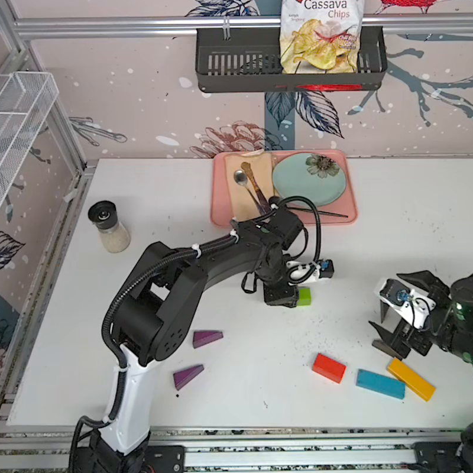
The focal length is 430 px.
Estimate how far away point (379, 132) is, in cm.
120.8
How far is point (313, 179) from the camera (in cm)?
117.6
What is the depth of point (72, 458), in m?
0.72
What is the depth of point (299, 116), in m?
1.18
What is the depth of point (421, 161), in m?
1.24
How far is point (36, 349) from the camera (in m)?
0.89
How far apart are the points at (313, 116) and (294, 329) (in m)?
0.57
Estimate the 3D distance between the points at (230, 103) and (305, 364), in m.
0.67
